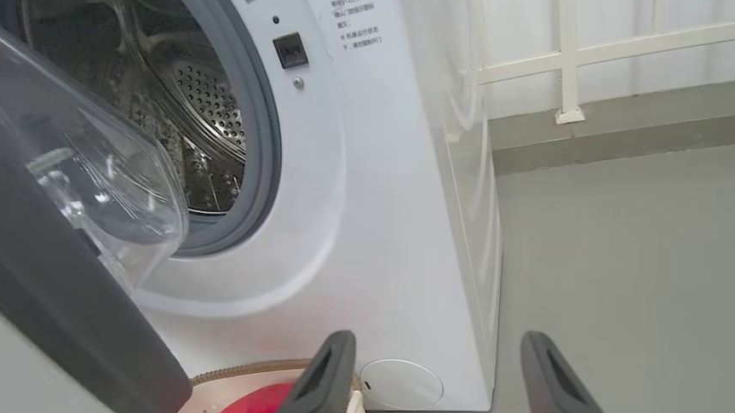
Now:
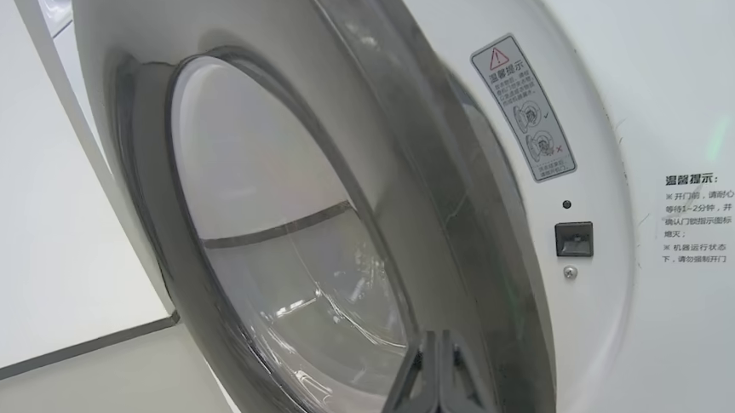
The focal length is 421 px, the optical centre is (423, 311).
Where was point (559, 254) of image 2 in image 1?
[285, 66]
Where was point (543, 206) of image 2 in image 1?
[259, 24]
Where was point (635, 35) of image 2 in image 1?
out of view
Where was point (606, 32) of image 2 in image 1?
out of view
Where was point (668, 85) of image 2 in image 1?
out of view
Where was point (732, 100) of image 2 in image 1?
out of view
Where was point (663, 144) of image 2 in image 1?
out of view
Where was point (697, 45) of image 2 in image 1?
out of view
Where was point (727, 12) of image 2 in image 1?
out of view
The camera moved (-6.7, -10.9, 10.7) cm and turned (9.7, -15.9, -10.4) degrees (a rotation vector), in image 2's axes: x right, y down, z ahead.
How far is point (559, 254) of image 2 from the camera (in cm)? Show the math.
In image 1: (285, 66)
Lens distortion: small
Corrected for the turn = (285, 66) rotated by (-9.7, 15.9, 10.4) degrees = (446, 152)
Parallax in x = 446 - 559 = -113 px
Pixels from centre = 446 - 423 = 23 px
Depth = (focal length · move right - pixels from centre · move ahead) / parallax = (421 · (-6.7) - 23 · 10.7) / (-113) = (-2820.7 - 246.1) / (-113) = -3066.8 / (-113) = 27.1 cm
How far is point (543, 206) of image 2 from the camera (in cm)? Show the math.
In image 1: (259, 24)
Lens distortion: small
Corrected for the turn = (259, 24) rotated by (-9.7, 15.9, 10.4) degrees = (432, 118)
Parallax in x = 432 - 543 = -111 px
Pixels from centre = 432 - 423 = 9 px
Depth = (focal length · move right - pixels from centre · move ahead) / parallax = (421 · (-6.7) - 9 · 10.7) / (-111) = (-2820.7 - 96.3) / (-111) = -2917 / (-111) = 26.3 cm
